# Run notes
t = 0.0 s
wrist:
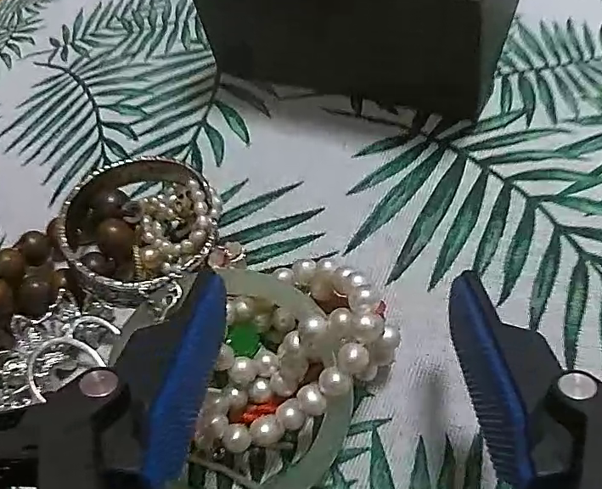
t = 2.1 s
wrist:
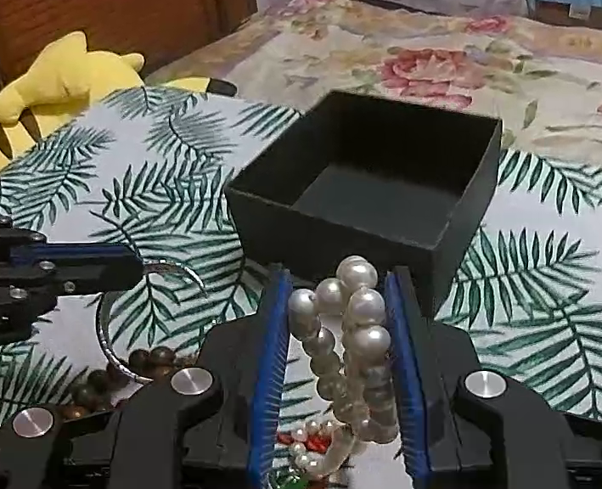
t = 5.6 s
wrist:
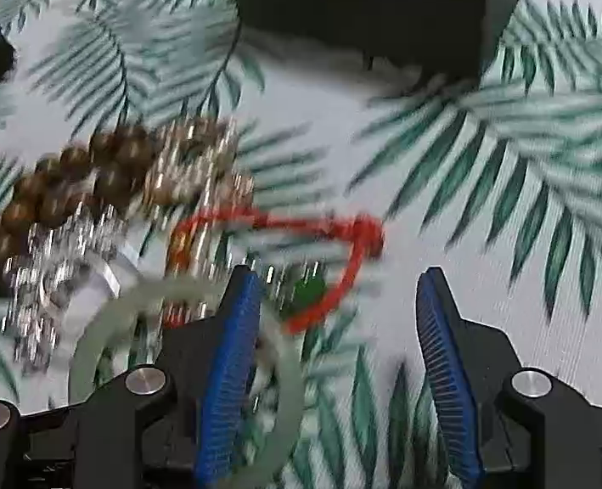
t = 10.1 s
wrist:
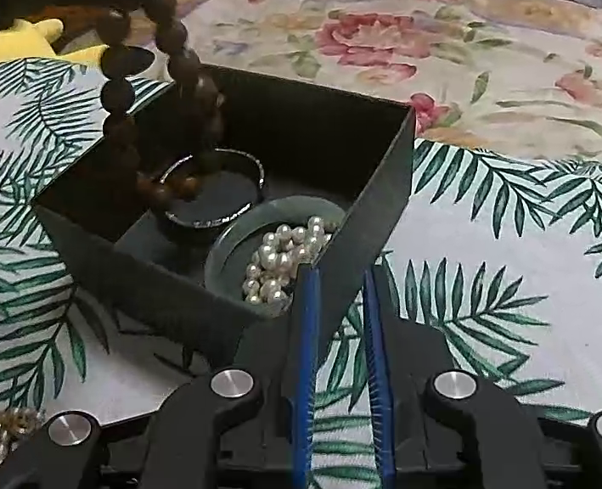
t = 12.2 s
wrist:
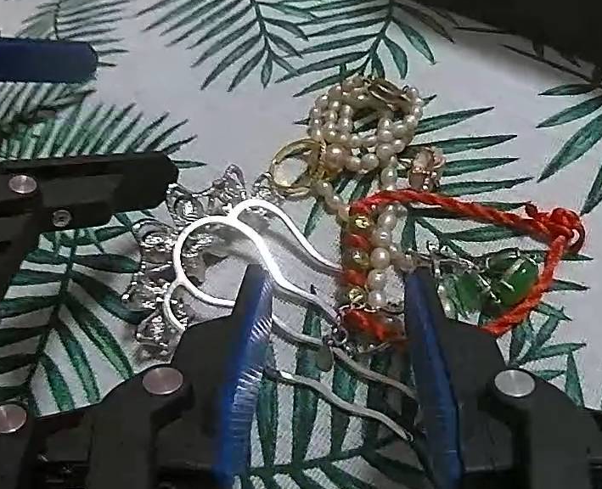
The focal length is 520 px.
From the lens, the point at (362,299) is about fourteen centimetres away.
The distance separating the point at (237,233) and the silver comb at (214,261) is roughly one centimetre.
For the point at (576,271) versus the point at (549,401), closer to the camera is the point at (549,401).
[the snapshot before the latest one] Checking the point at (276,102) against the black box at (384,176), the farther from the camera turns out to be the point at (276,102).
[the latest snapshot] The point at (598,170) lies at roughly sixteen centimetres from the camera.
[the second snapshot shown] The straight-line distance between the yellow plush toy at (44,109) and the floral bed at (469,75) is eighty-nine centimetres.
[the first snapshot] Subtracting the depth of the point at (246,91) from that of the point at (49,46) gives seven centimetres.
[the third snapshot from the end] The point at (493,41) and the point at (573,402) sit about seventeen centimetres from each other.
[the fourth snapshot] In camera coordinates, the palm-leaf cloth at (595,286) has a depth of twenty-two centimetres.
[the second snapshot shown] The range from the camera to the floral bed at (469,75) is one hundred ten centimetres.
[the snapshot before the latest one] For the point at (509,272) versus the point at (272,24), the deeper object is the point at (272,24).
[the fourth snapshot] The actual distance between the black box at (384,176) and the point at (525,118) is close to seventy centimetres.
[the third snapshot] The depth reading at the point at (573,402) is seven centimetres.
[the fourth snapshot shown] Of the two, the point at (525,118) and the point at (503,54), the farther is the point at (503,54).
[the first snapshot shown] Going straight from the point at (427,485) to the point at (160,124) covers eighteen centimetres.
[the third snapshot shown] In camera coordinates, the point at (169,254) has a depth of eighteen centimetres.
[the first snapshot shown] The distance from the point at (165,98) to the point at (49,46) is fourteen centimetres.
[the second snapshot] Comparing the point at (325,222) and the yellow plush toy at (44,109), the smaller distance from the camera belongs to the point at (325,222).
